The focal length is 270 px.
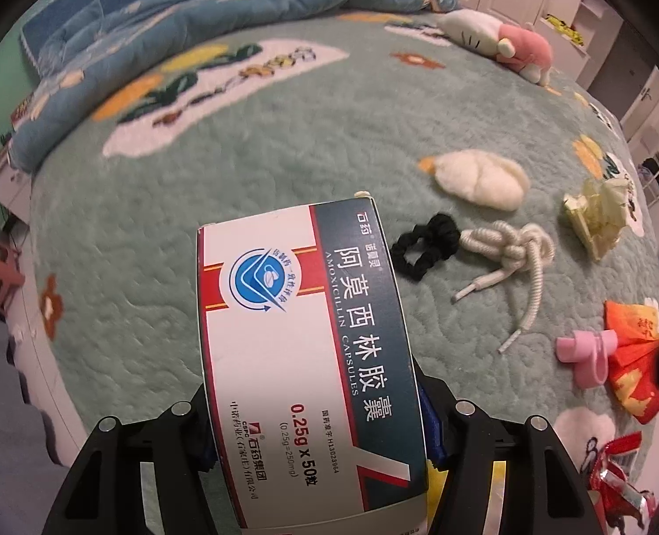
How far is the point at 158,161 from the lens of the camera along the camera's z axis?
194 millimetres

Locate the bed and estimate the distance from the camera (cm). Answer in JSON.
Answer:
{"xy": [243, 174], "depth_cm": 18.5}

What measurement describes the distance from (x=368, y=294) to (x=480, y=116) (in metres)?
0.310

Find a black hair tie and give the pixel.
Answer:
[424,246]

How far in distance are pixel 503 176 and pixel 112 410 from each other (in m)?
0.327

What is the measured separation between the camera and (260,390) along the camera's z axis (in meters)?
0.067

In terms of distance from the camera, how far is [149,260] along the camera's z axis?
6.02 inches

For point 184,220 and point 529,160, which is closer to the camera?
point 184,220

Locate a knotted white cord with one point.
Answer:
[512, 253]

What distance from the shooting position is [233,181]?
0.595 ft

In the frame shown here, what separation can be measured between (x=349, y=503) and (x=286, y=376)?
0.145ft

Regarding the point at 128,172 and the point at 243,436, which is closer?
the point at 243,436

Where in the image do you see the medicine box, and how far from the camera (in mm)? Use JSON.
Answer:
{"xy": [305, 354], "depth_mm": 72}

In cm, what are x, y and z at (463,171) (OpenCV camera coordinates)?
(10.1, -7.4, 17.8)

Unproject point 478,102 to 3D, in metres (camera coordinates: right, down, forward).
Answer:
(0.195, -0.222, 0.269)

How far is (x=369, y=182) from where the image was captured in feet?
0.617

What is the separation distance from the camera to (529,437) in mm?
52

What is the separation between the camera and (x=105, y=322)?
5.34 inches

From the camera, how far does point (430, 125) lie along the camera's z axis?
0.758 ft

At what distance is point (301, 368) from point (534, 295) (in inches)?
5.97

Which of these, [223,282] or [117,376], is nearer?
[223,282]
